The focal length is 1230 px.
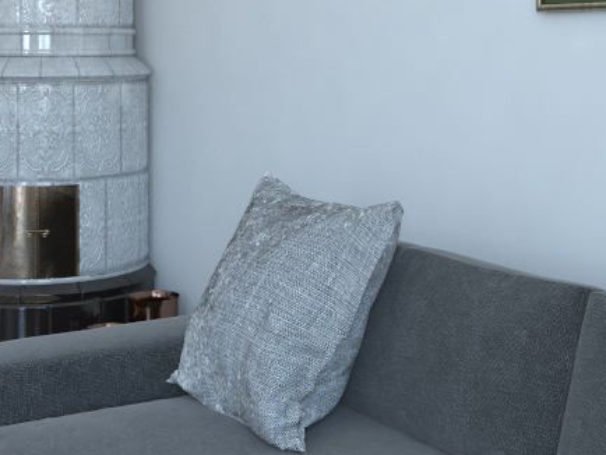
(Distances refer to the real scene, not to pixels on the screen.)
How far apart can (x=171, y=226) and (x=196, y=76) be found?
0.57m

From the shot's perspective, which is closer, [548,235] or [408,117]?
[548,235]

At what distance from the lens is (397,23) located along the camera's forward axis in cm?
314

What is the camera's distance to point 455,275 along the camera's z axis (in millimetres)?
2431

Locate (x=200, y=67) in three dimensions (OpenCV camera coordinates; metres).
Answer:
(-0.35, -0.54, 4.13)

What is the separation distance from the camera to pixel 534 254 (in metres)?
2.77

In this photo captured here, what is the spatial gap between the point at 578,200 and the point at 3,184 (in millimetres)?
2197

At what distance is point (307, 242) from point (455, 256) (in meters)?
0.30

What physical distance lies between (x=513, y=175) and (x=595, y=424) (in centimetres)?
87

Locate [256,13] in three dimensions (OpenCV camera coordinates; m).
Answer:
(-0.15, -0.66, 3.78)

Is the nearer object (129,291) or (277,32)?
(277,32)

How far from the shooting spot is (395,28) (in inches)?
124

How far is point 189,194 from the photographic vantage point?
4274 millimetres

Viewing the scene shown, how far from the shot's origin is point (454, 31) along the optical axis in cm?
294

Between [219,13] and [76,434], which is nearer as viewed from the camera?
[76,434]

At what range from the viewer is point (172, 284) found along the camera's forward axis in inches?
175

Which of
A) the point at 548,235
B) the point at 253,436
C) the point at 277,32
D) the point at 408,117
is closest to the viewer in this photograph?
the point at 253,436

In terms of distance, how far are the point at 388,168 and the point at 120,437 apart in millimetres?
1105

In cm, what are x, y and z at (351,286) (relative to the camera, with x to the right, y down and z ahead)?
(10, 11, 245)

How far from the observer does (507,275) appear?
2326 mm

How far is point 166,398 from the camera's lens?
283 cm

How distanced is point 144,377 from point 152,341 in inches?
3.2

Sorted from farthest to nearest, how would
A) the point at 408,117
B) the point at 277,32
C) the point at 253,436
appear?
1. the point at 277,32
2. the point at 408,117
3. the point at 253,436
